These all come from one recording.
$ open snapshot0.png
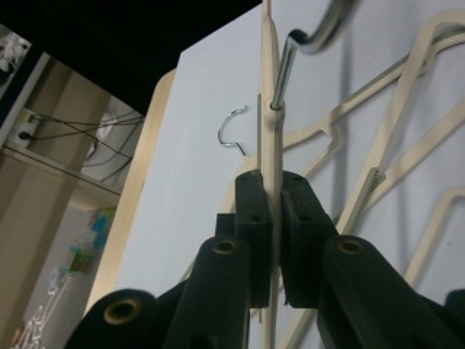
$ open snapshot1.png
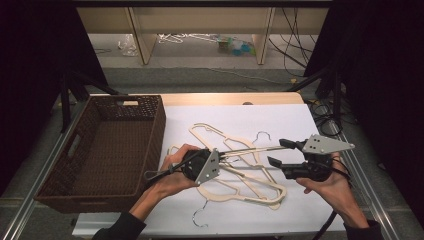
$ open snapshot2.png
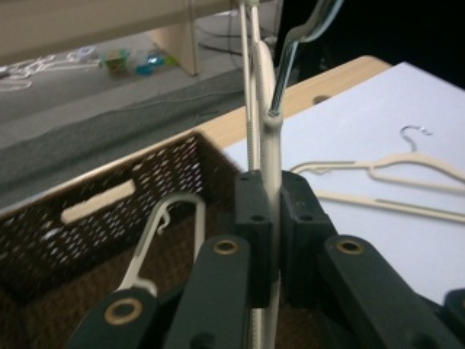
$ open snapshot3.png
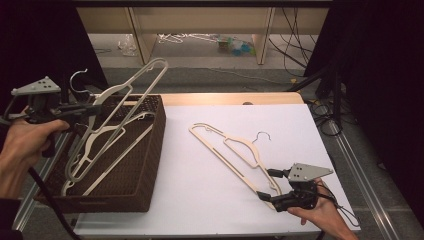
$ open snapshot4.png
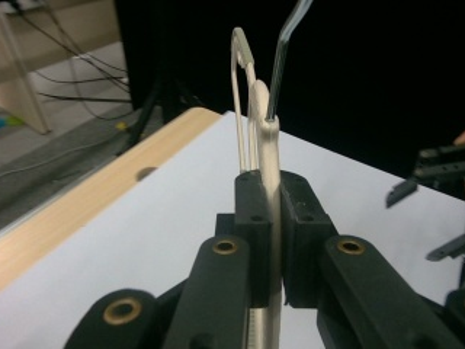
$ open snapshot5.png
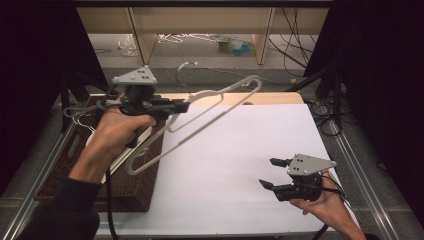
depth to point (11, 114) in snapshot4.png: 1712 mm
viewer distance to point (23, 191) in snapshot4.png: 1357 mm
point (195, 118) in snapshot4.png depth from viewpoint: 718 mm
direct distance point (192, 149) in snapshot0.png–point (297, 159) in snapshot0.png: 166 mm
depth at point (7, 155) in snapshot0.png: 1337 mm
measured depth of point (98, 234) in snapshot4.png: 461 mm
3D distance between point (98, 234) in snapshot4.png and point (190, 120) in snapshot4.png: 345 mm
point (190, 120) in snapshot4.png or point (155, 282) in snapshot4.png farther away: Point (190, 120) in snapshot4.png
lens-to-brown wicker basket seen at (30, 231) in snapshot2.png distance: 313 mm
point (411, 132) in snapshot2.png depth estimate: 548 mm
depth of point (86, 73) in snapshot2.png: 1891 mm
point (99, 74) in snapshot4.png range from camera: 2095 mm
